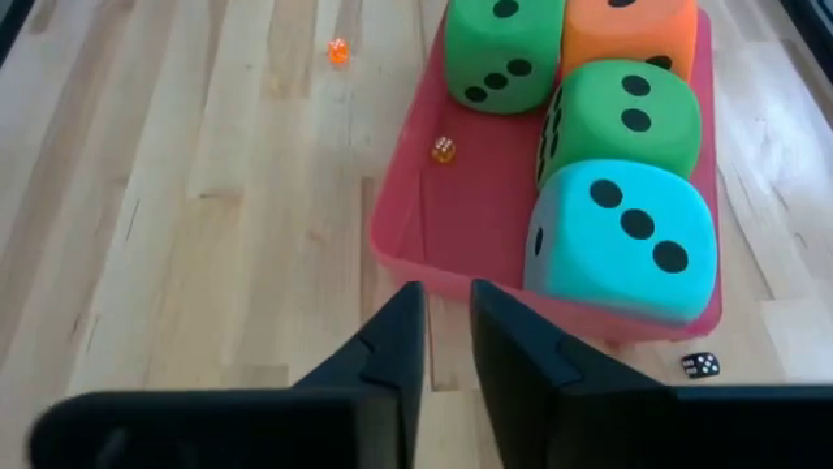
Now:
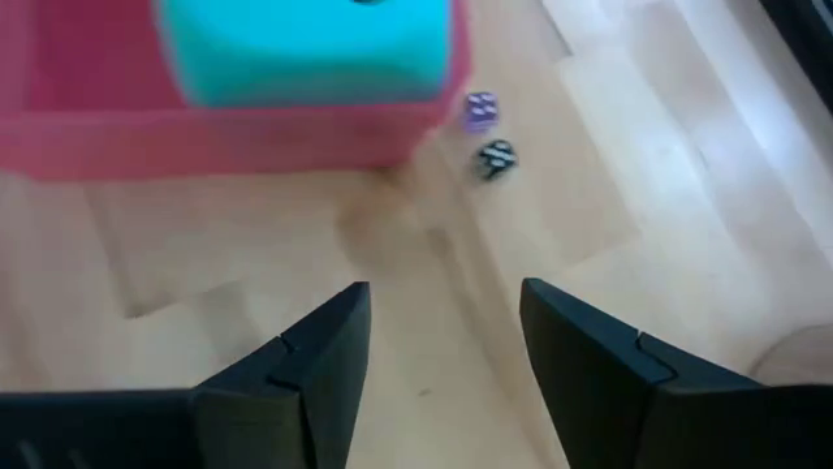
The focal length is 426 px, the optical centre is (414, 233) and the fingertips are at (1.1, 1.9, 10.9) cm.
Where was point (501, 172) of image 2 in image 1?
[706, 376]
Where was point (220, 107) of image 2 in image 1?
[561, 298]
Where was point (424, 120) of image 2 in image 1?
[666, 335]
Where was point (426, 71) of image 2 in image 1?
[686, 313]
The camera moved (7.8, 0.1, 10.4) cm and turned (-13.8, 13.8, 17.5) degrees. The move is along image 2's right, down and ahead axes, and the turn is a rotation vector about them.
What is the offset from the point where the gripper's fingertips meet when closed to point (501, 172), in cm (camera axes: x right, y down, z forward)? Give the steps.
Match in image 1: (706, 376)
Lens distortion: small
Corrected for the turn = (706, 376) rotated by (13.8, -13.8, -17.5) degrees = (580, 194)
Disparity in x = 580 − 501 = 79 px
Pixels from centre = 580 − 414 = 166 px
Depth = (focal length × move right − pixels from centre × move ahead) / disparity = (426 × 7.8 − 166 × 10.4) / 79 = (3322.8 − 1726.4) / 79 = 1596.4 / 79 = 20.2 cm
Right of the camera = (x − centre x) × depth / focal length = (501 − 414) × 20.2 / 426 = 4.1 cm
Down from the camera = (y − centre y) × depth / focal length = (172 − 233) × 20.2 / 426 = -2.9 cm
Offset = (right, down, depth) − fingertips = (4.1, -2.9, 20.2) − (1.1, 1.9, 10.9) = (3.0, -4.8, 9.3) cm
Would the fingertips close on that exact spot? no
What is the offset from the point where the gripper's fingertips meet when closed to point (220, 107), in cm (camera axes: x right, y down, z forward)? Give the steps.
Match in image 1: (561, 298)
Lens distortion: small
Corrected for the turn = (561, 298) rotated by (13.8, -13.8, -17.5) degrees = (451, 165)
Disparity in x = 451 − 220 = 231 px
Pixels from centre = 451 − 414 = 37 px
Depth = (focal length × move right − pixels from centre × move ahead) / disparity = (426 × 7.8 − 37 × 10.4) / 231 = (3322.8 − 384.8) / 231 = 2938 / 231 = 12.7 cm
Right of the camera = (x − centre x) × depth / focal length = (220 − 414) × 12.7 / 426 = -5.8 cm
Down from the camera = (y − centre y) × depth / focal length = (107 − 233) × 12.7 / 426 = -3.8 cm
Offset = (right, down, depth) − fingertips = (-5.8, -3.8, 12.7) − (1.1, 1.9, 10.9) = (-6.9, -5.7, 1.8) cm
Would the fingertips close on that exact spot? no
